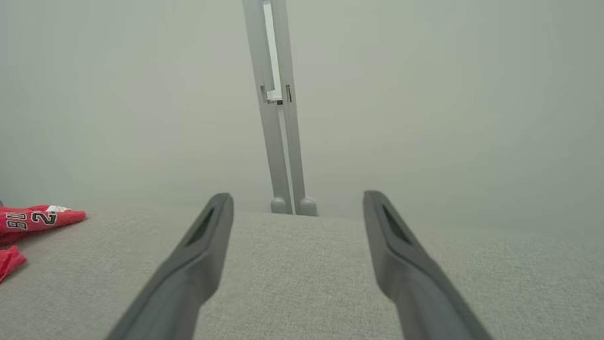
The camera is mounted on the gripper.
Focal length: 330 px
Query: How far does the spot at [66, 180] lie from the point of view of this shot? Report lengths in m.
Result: Roughly 0.94 m from the viewpoint.
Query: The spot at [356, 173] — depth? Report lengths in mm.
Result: Roughly 715 mm from the viewpoint.
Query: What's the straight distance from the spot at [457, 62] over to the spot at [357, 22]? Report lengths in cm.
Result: Roughly 19 cm.
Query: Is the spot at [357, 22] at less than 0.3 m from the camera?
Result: No.
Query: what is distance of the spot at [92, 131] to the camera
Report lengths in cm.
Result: I'd estimate 84 cm.
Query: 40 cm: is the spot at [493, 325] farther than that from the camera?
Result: No.
